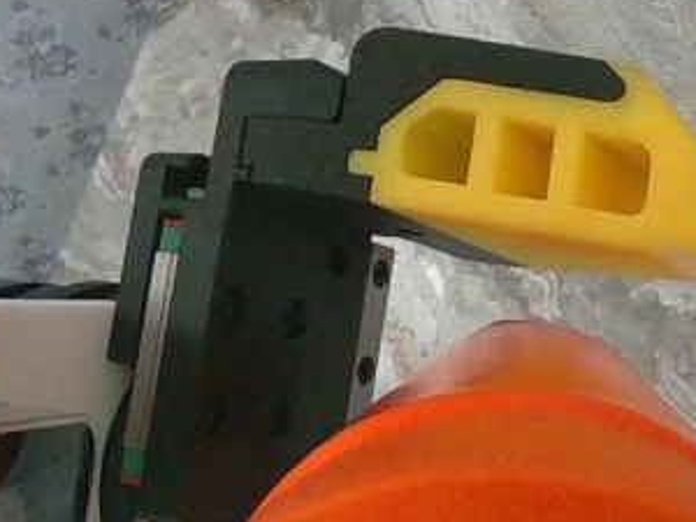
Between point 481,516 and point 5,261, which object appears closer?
point 481,516

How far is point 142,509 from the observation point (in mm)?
141

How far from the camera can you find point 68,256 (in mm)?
715

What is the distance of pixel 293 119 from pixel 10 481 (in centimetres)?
6.4

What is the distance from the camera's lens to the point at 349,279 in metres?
0.167

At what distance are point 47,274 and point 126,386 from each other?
67.1cm

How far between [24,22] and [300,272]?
60.5 centimetres

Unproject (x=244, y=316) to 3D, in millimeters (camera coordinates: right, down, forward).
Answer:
(-16, 9, 146)

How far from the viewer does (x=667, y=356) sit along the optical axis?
378mm

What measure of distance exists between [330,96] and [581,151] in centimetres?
3.8

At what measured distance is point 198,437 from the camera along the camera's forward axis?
14.1 centimetres

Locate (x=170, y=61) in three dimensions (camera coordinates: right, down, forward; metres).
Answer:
(-0.119, -0.136, 0.657)

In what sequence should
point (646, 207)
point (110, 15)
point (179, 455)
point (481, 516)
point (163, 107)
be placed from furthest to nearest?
point (110, 15), point (163, 107), point (179, 455), point (646, 207), point (481, 516)

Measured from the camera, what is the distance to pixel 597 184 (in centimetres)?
12.4

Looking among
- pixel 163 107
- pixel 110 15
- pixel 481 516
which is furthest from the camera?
pixel 110 15

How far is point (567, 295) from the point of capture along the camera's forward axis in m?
0.416

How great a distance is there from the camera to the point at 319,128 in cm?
13.6

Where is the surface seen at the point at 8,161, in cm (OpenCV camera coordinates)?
(-25.1, -7.3, 73.1)

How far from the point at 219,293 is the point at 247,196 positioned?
16 mm

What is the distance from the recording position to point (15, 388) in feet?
0.424

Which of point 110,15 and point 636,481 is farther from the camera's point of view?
point 110,15

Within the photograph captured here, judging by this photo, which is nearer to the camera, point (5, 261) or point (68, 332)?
point (68, 332)

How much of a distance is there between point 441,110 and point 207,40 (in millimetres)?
528
